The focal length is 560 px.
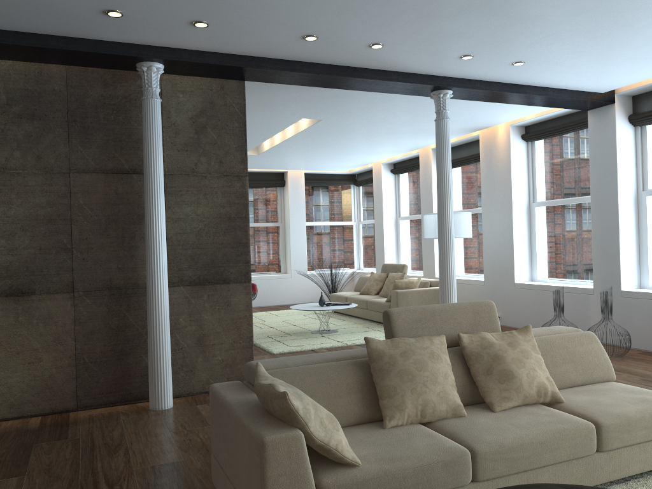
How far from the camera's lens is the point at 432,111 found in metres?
7.28

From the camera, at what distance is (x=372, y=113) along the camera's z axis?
23.8 ft

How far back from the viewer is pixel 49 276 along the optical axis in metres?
4.66

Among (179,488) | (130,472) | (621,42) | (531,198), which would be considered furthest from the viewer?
(531,198)

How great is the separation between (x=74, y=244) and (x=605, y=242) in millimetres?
5910

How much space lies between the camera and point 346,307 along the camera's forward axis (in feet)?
26.7

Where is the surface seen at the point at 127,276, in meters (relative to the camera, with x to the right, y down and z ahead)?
(-1.73, 0.28, 4.90)

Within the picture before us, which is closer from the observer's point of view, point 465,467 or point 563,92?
point 465,467

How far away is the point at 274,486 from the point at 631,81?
5928mm

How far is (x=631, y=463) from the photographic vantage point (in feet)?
9.85

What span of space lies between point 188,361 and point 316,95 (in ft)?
10.5

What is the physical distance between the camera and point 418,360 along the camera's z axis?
303 cm

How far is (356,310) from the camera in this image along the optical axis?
9.90m

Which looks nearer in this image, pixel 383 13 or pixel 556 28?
pixel 383 13

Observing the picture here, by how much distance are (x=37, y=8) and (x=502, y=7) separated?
3.24m

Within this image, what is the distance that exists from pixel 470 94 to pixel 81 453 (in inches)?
195

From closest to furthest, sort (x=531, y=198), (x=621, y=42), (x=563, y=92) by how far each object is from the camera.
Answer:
(x=621, y=42) → (x=563, y=92) → (x=531, y=198)

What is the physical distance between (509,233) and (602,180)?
1.77 m

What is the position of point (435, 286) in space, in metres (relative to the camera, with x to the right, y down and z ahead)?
(1.77, 0.67, 9.09)

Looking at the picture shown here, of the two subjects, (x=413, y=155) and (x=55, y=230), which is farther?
(x=413, y=155)

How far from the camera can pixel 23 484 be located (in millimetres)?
3268

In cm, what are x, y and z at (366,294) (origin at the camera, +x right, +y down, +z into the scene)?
(75, 92, 1043)

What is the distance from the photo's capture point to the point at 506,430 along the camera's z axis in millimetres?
2793
